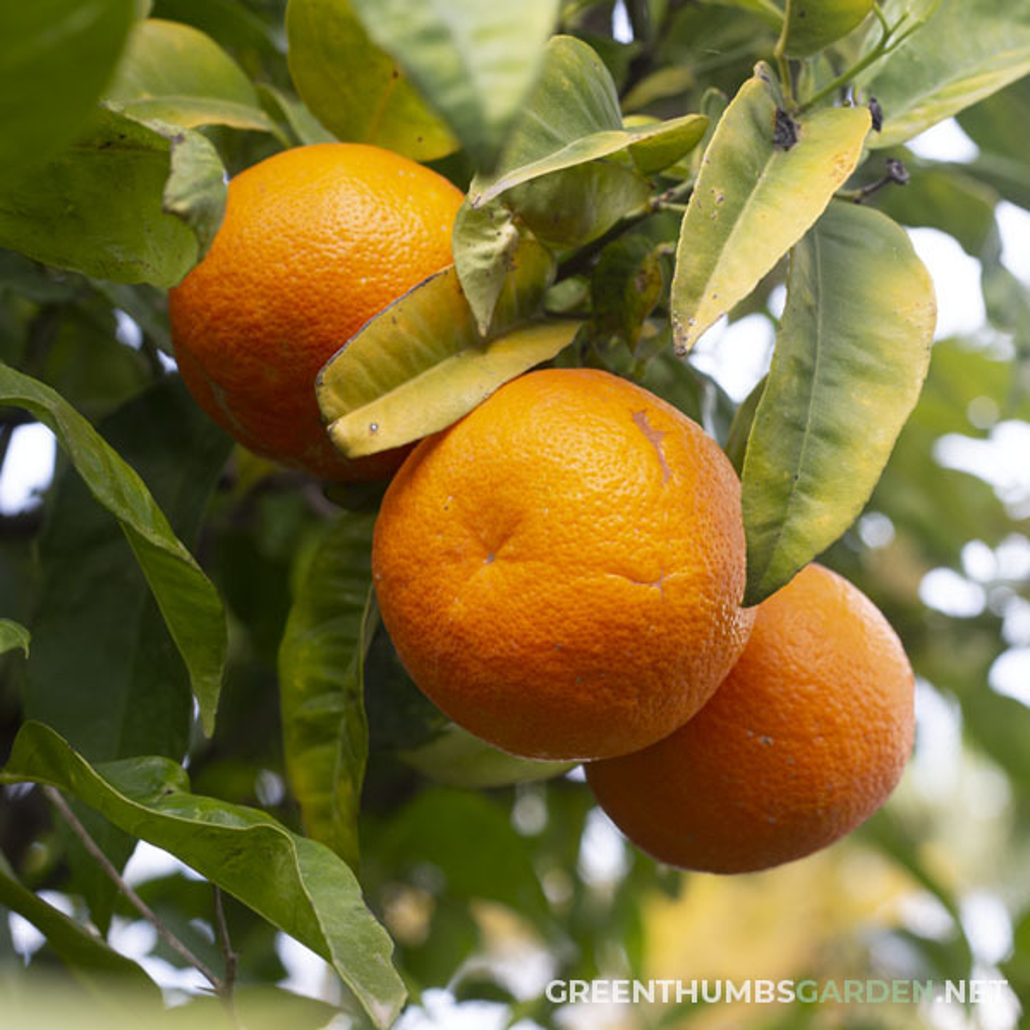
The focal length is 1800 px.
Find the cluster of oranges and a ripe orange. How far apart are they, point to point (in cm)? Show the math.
Cluster of oranges: pixel (557, 541), depth: about 34.3 cm
Ripe orange: pixel (565, 565), depth: about 34.2 cm
Offset across the image: about 0.5 cm
Depth offset = 34.3 - 34.2 = 0.1 cm
Total distance = sqrt(offset across the image^2 + depth offset^2) = sqrt(0.5^2 + 0.1^2) = 0.5 cm
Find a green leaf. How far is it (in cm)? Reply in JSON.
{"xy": [835, 388], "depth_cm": 34.9}
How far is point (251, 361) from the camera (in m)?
0.369
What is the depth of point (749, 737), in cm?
38.4
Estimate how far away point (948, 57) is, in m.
0.415
